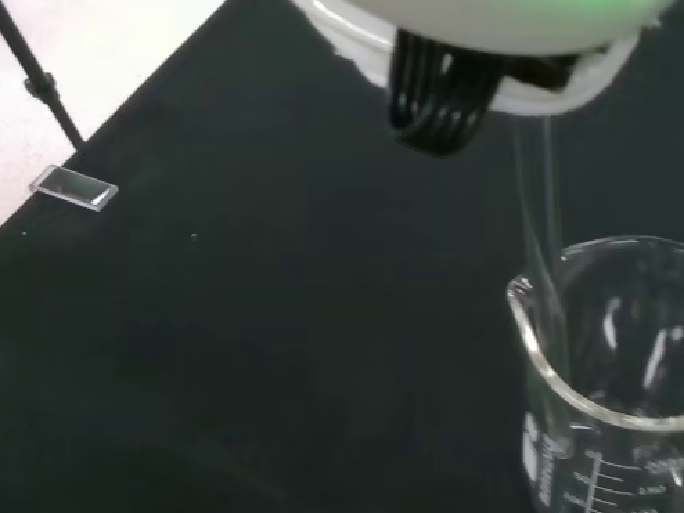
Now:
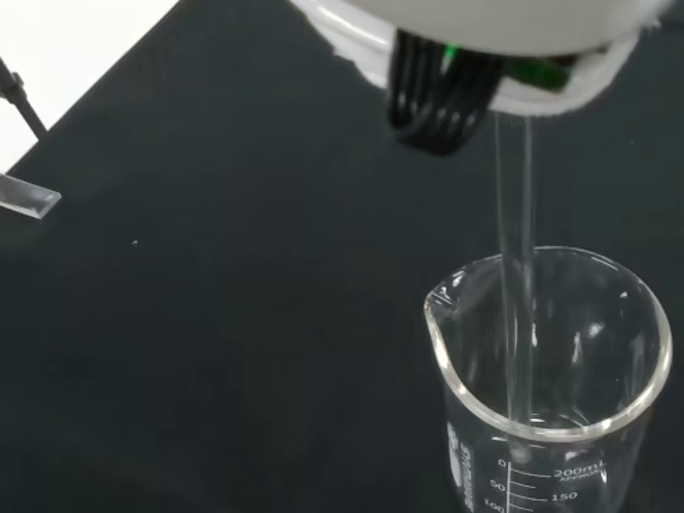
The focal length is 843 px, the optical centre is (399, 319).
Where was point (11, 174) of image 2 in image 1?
[67, 167]
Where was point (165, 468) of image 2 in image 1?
[230, 458]
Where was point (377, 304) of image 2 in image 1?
[438, 299]
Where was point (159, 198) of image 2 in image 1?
[216, 192]
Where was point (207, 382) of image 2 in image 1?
[269, 374]
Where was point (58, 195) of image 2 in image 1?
[115, 188]
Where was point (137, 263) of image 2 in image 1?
[196, 256]
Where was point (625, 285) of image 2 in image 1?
out of view
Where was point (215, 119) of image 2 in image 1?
[269, 114]
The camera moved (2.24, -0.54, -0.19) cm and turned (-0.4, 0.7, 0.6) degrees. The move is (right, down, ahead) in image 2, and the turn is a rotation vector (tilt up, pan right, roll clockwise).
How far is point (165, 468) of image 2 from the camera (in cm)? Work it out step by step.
Match in image 1: (230, 458)
Lens distortion: small
With the camera's turn undone = (230, 458) rotated by (0.4, -0.7, -0.6) degrees = (221, 454)
Parallax in x = 221 - 165 = 56 px
Pixels from centre = 221 - 399 = -178 px
Depth = (focal length * move right - pixels from centre * move ahead) / parallax = (843 * 2.24 - (-178) * (-0.19)) / 56 = (1888.32 - 33.82) / 56 = 1854.5 / 56 = 33.1 cm
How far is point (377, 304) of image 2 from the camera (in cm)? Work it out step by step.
Match in image 1: (438, 299)
Lens distortion: small
With the camera's turn undone = (438, 299) rotated by (0.4, -0.7, -0.6) degrees = (427, 293)
Parallax in x = 427 - 377 = 50 px
Pixels from centre = 427 - 399 = 28 px
Depth = (focal length * move right - pixels from centre * move ahead) / parallax = (843 * 2.24 - 28 * (-0.19)) / 50 = (1888.32 - (-5.32)) / 50 = 1893.64 / 50 = 37.9 cm
